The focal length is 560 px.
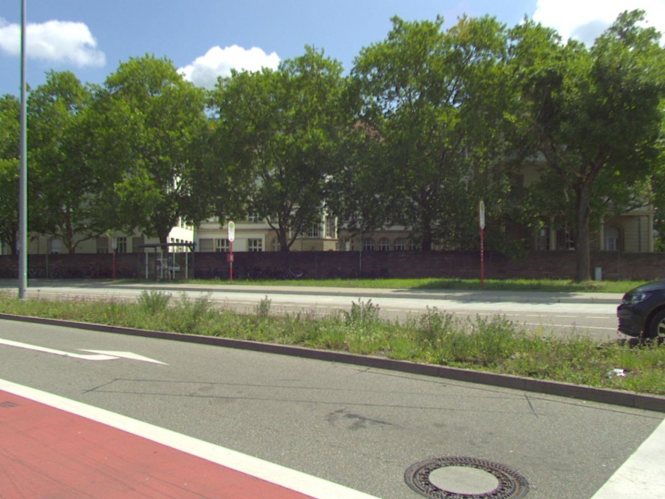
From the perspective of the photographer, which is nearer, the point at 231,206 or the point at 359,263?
the point at 359,263

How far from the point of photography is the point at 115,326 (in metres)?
10.8

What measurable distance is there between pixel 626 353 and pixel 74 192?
45742 millimetres

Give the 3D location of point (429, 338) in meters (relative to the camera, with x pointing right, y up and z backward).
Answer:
(1.36, -1.23, -8.05)

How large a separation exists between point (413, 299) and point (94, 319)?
12932 mm

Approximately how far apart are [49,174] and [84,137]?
4.02 metres

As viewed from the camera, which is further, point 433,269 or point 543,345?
point 433,269

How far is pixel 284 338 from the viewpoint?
8703 millimetres

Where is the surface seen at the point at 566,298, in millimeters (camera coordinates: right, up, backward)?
(7521, -1541, -18514)

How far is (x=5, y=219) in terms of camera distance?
47.5m

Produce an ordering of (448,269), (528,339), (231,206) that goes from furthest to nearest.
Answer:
(231,206)
(448,269)
(528,339)

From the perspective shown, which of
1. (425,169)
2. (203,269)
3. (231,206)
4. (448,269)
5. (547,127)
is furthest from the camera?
(231,206)

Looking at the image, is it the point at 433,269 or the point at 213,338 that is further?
the point at 433,269

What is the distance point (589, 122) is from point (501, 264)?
20723 millimetres

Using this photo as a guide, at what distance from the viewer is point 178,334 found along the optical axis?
31.4 ft

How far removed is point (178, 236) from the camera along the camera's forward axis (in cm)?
6645

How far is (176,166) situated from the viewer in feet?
167

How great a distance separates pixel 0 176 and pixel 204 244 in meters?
35.5

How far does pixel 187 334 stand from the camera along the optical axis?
953 centimetres

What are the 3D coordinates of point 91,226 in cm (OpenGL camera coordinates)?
(-2210, 204, -5041)

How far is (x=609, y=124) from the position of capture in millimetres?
23089

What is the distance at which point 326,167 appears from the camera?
37.8 meters

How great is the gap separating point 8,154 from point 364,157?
97.6ft
